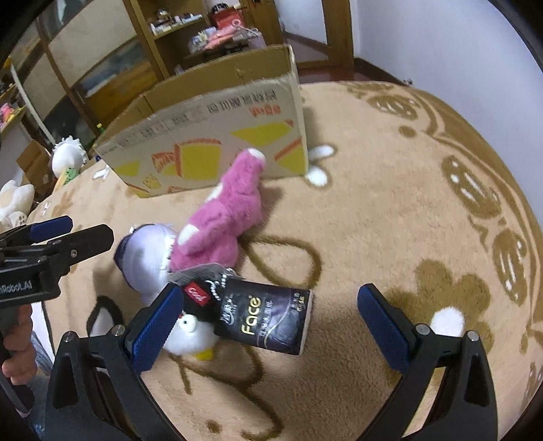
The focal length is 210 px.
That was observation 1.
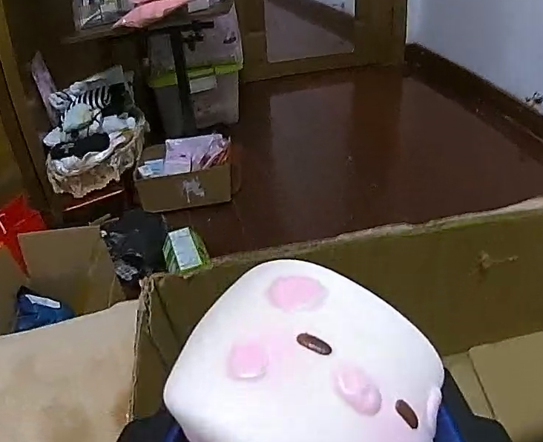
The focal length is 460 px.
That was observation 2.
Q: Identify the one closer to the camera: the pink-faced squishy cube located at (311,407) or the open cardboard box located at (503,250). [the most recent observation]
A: pink-faced squishy cube
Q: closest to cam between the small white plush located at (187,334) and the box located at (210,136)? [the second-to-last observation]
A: small white plush
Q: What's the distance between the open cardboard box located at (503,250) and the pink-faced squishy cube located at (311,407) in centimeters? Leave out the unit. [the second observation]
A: 17.4
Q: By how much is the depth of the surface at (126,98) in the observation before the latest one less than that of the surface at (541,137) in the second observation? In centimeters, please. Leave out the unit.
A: 36.8
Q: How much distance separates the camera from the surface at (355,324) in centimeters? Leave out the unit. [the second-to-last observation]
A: 13.2
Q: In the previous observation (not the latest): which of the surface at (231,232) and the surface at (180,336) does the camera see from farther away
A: surface at (231,232)
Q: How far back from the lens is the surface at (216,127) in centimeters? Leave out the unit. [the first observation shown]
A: 16.4
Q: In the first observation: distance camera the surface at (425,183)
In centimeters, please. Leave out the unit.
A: 17.2
